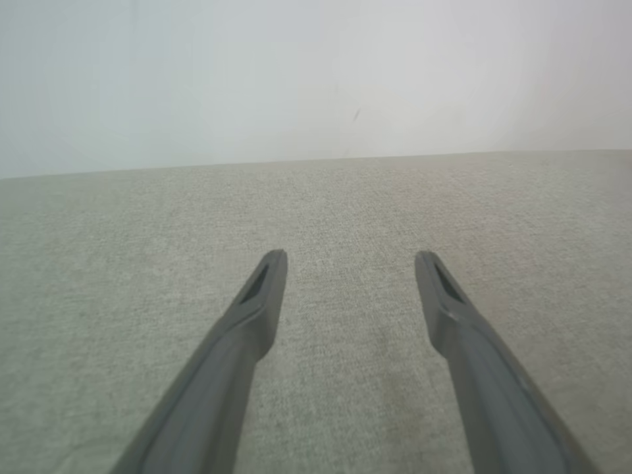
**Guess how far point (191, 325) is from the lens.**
0.13 meters

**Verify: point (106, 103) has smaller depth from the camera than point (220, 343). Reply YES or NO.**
NO

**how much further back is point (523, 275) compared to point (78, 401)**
0.05 meters

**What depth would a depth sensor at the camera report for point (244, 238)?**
0.18 meters

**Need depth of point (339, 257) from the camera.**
0.17 meters

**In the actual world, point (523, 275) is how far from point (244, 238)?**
0.15 meters

